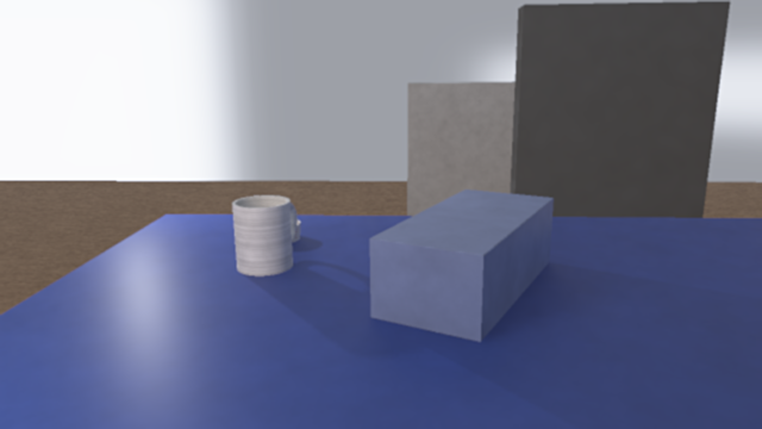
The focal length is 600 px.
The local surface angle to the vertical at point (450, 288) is 0°.
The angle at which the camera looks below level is 14°.
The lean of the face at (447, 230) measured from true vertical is 90°.
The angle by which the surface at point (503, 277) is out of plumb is 0°.
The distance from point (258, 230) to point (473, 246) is 27.9 centimetres.
